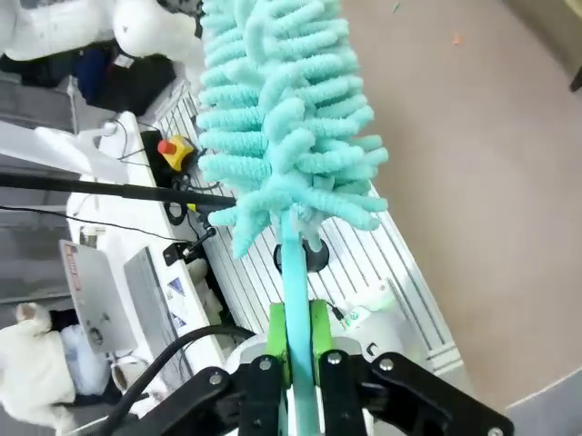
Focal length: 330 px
Q1. How far is the bench seen at [377, 262] from where the picture was taken, in mm? No need to be exact. Answer in JSON.
A1. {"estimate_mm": 594}

Q2. How far is the duster seen at [283, 119] from where the picture was taken, in mm? No need to be exact. Answer in JSON.
A2. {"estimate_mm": 107}

Q3. How far is the spot at pixel [138, 277] from where the picture was taken, in mm? No need to be exact. Answer in JSON.
A3. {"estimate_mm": 897}

Q4. How far is the spot at pixel [379, 30] from where the picture was taken, in mm? No need to be exact. Answer in JSON.
A4. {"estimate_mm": 539}

Q5. How far is the spot at pixel [221, 35] from where the picture was taken, in mm? No need to be exact. Answer in JSON.
A5. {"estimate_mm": 125}

Q6. How far is the spot at pixel [197, 290] from where the picture was taken, in mm? No need to be exact. Answer in JSON.
A6. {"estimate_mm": 808}

Q7. Depth of the spot at pixel [145, 51] from the viewer, in mm? No need to be exact. Answer in JSON.
A7. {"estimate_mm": 602}

Q8. How far away from the viewer does the spot at pixel [284, 112] sit, in mm? No need to be exact. Answer in JSON.
A8. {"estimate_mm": 105}

